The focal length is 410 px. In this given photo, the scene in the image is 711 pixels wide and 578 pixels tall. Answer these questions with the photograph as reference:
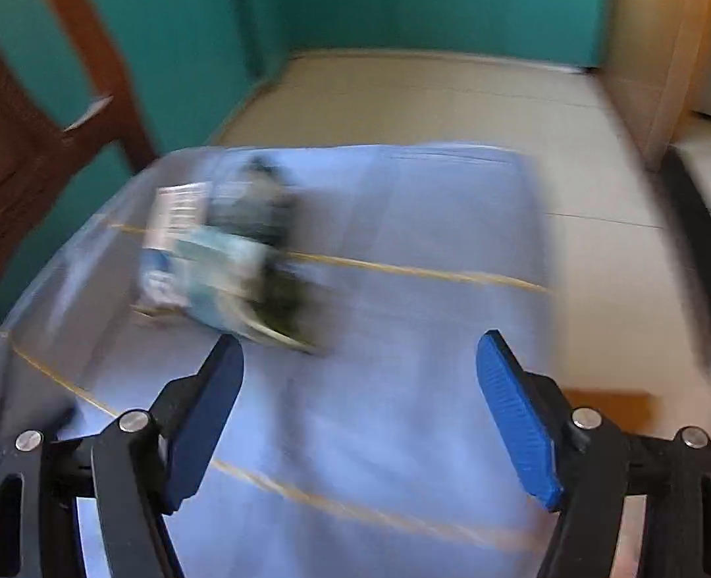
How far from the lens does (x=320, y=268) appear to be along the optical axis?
28.0 cm

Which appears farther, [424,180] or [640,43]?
[640,43]

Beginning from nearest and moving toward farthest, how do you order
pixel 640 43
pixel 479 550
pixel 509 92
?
pixel 479 550, pixel 640 43, pixel 509 92

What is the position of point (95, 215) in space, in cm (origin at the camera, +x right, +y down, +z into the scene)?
(-26.5, -6.6, 34.5)

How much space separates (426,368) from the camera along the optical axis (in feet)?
0.737

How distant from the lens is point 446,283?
25.7 centimetres

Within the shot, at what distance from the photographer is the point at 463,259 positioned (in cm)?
26.7

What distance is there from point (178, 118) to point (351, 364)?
0.966 meters

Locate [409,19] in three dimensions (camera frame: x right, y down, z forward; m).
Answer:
(0.205, -1.009, 1.276)

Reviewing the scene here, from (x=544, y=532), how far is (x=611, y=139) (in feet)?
4.123

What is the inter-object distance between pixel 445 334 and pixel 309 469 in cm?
11.0

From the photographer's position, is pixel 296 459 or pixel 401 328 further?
pixel 401 328

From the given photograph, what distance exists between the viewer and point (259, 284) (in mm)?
236

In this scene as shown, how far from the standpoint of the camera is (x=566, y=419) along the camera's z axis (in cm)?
7.8

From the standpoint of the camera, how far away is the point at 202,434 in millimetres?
86

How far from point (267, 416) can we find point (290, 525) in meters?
0.064

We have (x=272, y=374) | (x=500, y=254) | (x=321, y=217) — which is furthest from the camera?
(x=321, y=217)

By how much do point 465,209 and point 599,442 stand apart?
0.247m

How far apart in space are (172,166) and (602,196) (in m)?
0.977

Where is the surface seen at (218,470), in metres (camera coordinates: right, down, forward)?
(-0.075, 0.103, 0.201)

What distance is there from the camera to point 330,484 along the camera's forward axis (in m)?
0.192

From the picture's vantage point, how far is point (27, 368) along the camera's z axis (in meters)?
0.250

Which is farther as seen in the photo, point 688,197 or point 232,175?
point 688,197
